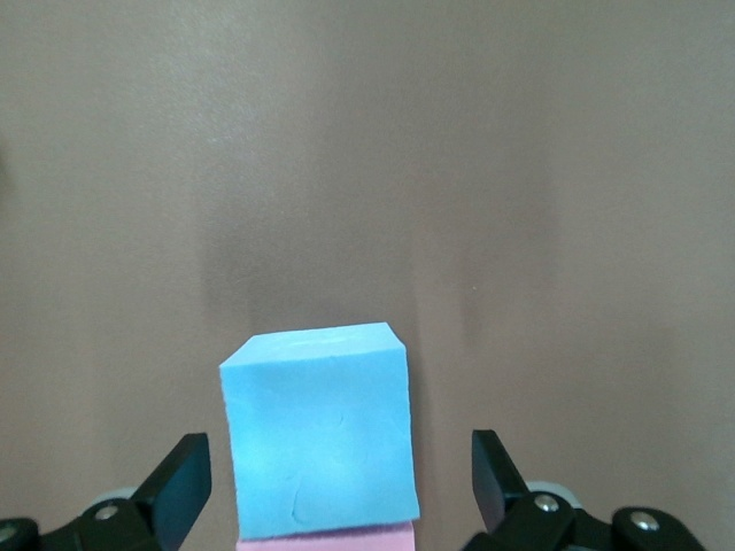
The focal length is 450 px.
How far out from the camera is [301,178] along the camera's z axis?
0.659 feet

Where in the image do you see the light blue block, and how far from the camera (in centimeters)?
[318, 441], 14.3 centimeters

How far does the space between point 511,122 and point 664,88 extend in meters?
0.077

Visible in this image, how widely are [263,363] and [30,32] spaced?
0.591 feet

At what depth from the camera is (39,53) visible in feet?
0.625

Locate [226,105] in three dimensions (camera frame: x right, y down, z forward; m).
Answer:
(-0.064, -0.077, 0.197)

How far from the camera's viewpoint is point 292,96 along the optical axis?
199 mm

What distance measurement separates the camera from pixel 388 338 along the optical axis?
6.53 inches

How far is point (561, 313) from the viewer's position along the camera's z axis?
21.2cm

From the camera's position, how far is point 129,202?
196 millimetres

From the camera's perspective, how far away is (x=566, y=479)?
0.217 meters

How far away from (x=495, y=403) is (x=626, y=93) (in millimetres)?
160

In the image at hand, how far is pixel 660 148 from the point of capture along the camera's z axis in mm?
211

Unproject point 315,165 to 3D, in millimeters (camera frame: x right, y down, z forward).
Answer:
(-25, -50, 201)

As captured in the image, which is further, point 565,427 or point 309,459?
point 565,427

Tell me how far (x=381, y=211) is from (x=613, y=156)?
0.375ft

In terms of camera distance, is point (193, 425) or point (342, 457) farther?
point (193, 425)
